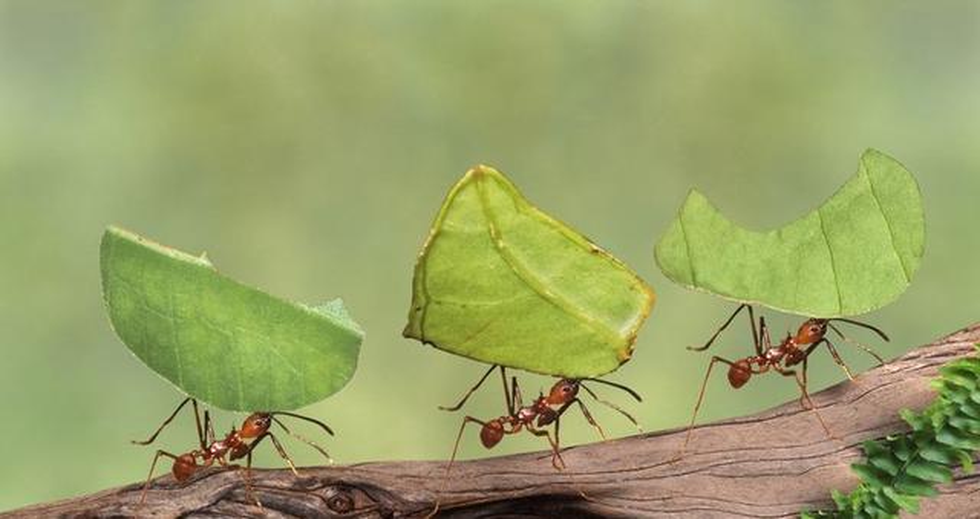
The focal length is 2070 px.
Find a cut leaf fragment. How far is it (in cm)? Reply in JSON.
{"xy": [809, 248], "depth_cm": 14.5}
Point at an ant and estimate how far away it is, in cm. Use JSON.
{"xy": [781, 357], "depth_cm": 14.7}
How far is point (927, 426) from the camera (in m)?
0.145
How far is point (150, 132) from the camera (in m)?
0.184
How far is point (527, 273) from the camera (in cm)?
13.3
